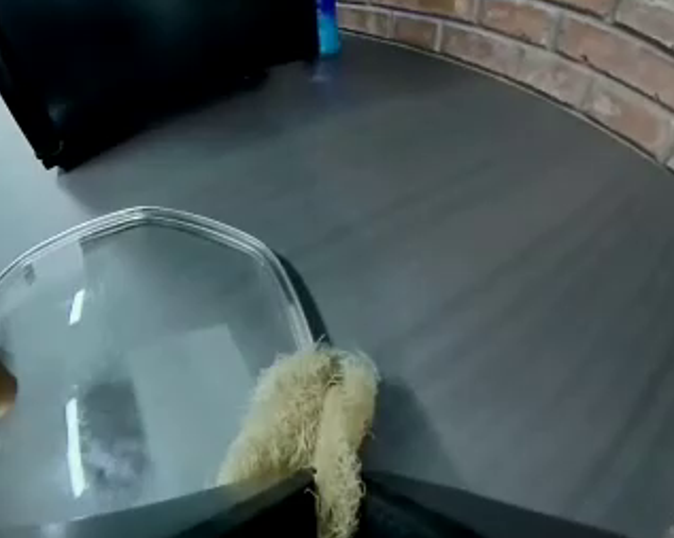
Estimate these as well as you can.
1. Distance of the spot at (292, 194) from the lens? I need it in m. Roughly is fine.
approximately 0.24 metres
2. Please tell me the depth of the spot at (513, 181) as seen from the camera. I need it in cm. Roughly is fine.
approximately 24 centimetres
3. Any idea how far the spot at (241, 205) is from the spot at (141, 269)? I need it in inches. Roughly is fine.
approximately 3 inches
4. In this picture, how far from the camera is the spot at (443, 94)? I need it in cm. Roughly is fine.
approximately 36 centimetres
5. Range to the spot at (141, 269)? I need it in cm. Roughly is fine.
approximately 20 centimetres
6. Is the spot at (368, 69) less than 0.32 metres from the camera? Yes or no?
no
